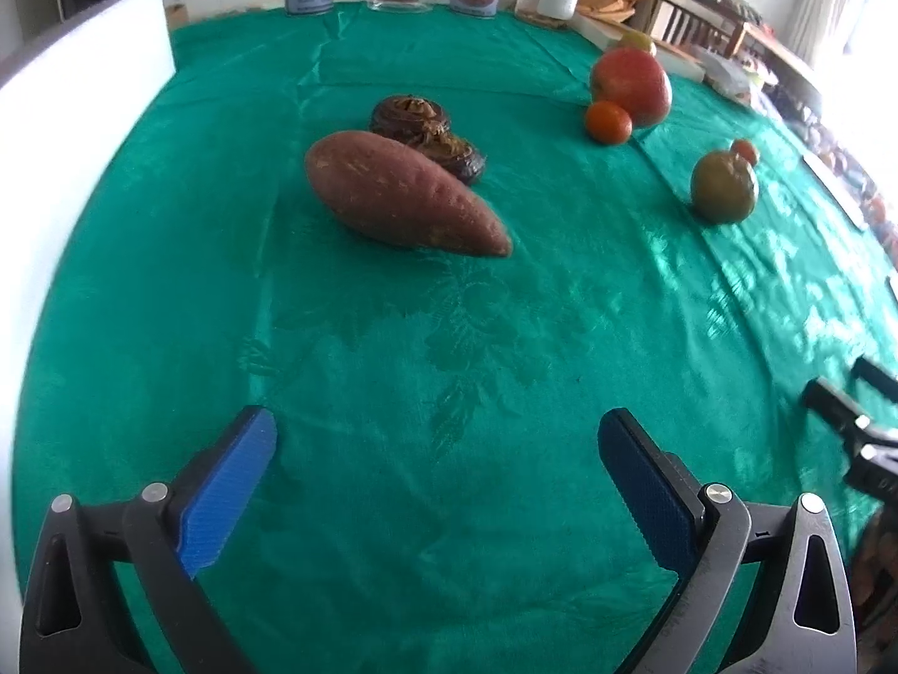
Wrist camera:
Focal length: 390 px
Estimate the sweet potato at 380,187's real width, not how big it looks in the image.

The sweet potato at 380,187: about 3.6 centimetres.

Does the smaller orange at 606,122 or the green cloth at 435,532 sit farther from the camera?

The smaller orange is farther.

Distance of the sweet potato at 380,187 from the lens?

Somewhere near 13.5 centimetres.

